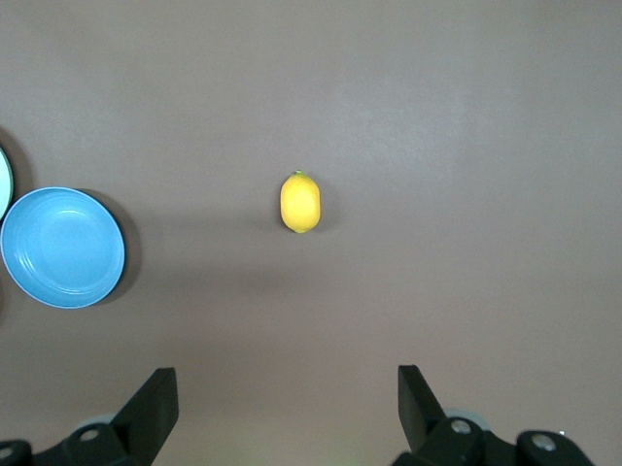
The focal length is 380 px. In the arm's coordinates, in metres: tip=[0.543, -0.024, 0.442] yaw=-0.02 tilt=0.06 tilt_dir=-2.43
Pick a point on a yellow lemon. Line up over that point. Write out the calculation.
Yellow lemon: at (298, 191)
Going straight down, the gripper lands at: (316, 228)
Error right in the image ≈ -0.023 m
Error up in the image ≈ 0.061 m
Image right, in the arm's axes = (cos(yaw), sin(yaw)) = (cos(-0.02), sin(-0.02)) = (1.000, -0.020)
Image up, in the arm's axes = (-sin(yaw), cos(yaw)) = (0.020, 1.000)
Move = error right · image right + error up · image up = -0.023 · (1.000, -0.020) + 0.061 · (0.020, 1.000) = (-0.022, 0.061) m
Target = tip + move = (0.543, -0.024) + (-0.022, 0.061) = (0.521, 0.037) m
Length of the move = √((-0.022)² + 0.061²) = 0.065 m
Lined up already (within 0.02 m)? 0.065 ≥ 0.02, so no
